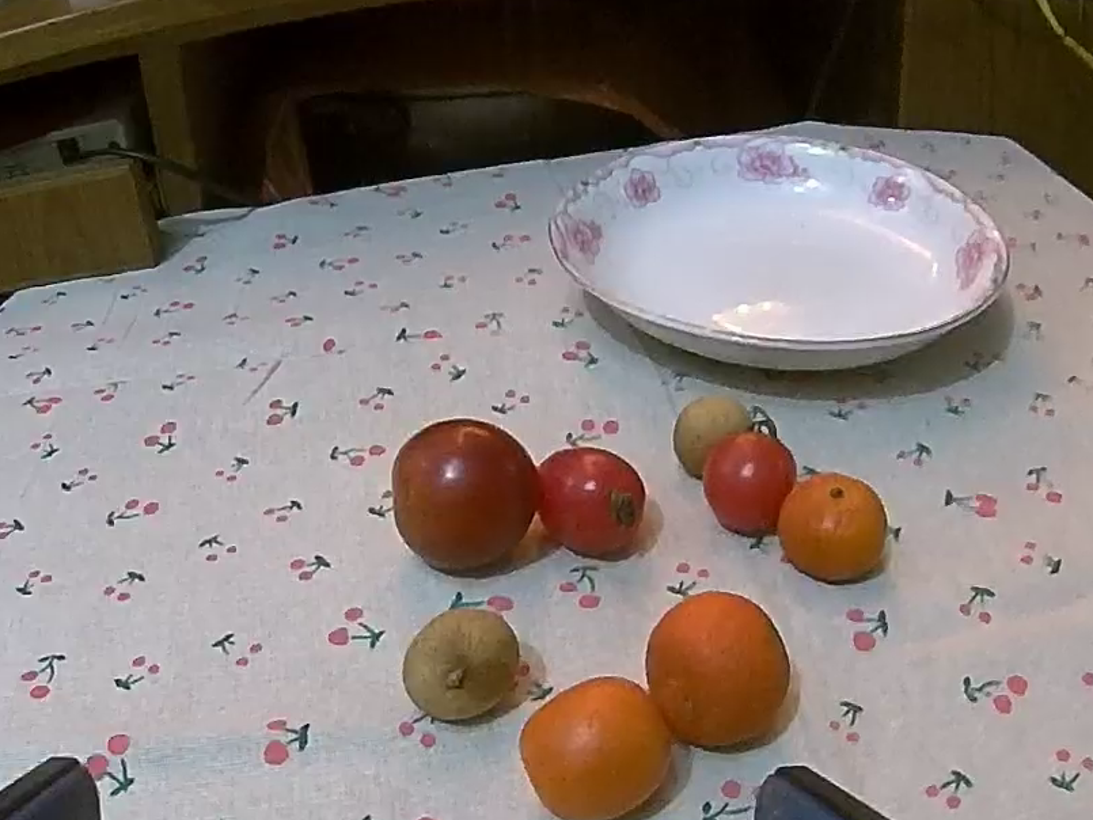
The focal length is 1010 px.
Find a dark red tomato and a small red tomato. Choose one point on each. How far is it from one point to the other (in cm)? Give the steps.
Dark red tomato: pixel (462, 479), depth ≈ 27.0 cm
Small red tomato: pixel (591, 492), depth ≈ 27.4 cm
Difference across the image ≈ 3.6 cm
Depth difference = 27.4 - 27.0 = 0.4 cm
Straight-line distance = √(difference across the image² + depth difference²) = √(3.6² + 0.4²) = 3.6 cm
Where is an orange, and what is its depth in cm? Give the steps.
Location: (598, 743)
Edge pixels: (529, 780), (664, 722)
Size in pixels = √((664 - 529)² + (780 - 722)²) = 147 px
True size ≈ 3.2 cm
Distance = focal length × true size / size in pixels = 1010 × 3.2 / 147 = 22.0 cm
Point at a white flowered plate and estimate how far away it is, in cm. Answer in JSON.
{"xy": [771, 253], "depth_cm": 39.0}
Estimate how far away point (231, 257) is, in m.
0.469
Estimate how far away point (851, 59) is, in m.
0.510
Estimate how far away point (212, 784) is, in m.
0.240
